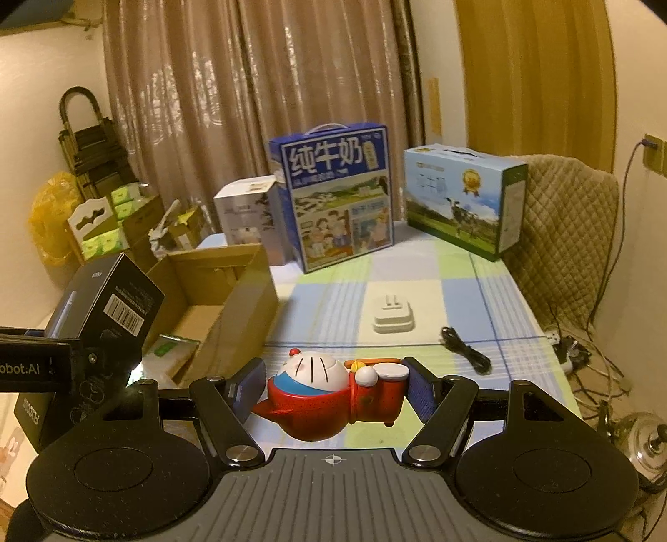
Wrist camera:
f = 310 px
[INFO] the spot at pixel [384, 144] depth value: 571 millimeters.
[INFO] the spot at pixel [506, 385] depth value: 362 millimeters.
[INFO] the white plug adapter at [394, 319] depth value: 473 millimeters.
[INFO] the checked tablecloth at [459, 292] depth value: 539 millimeters.
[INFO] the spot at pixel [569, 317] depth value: 781 millimeters.
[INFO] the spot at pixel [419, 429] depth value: 338 millimeters.
